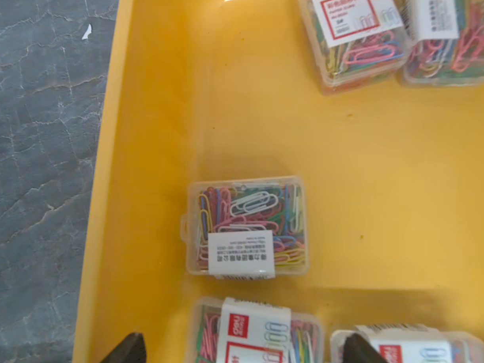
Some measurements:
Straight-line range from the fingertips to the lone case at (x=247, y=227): 62 mm.
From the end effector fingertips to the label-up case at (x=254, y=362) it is 47 mm.
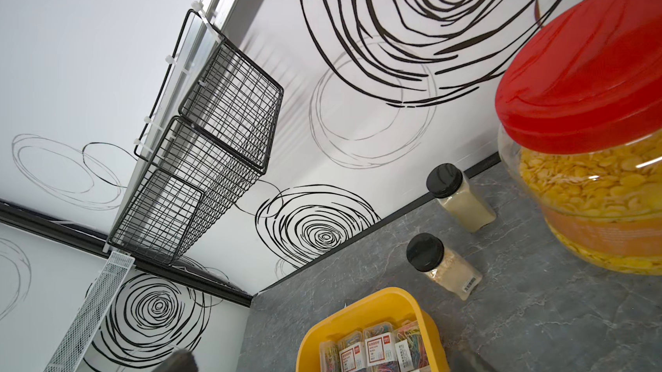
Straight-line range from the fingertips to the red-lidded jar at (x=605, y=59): 219 mm.
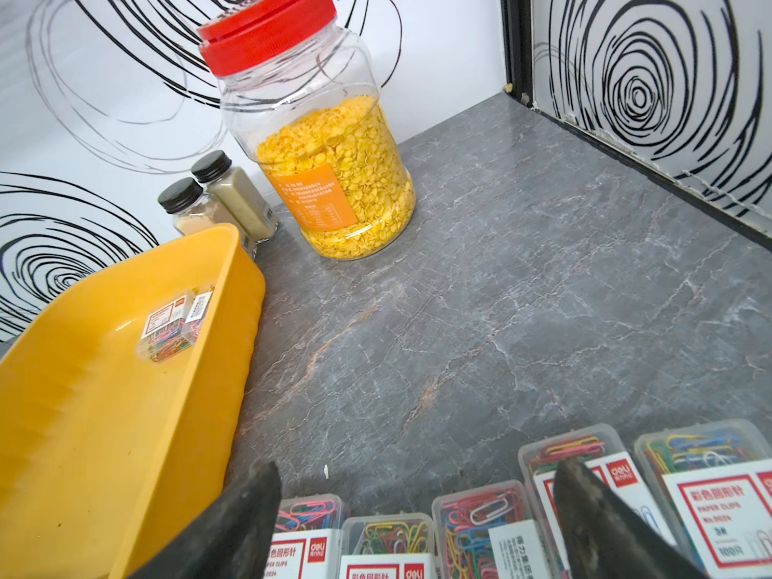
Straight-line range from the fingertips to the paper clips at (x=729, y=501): 144 mm.
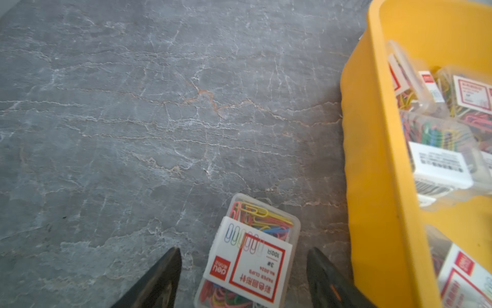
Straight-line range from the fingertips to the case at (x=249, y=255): 17 mm.
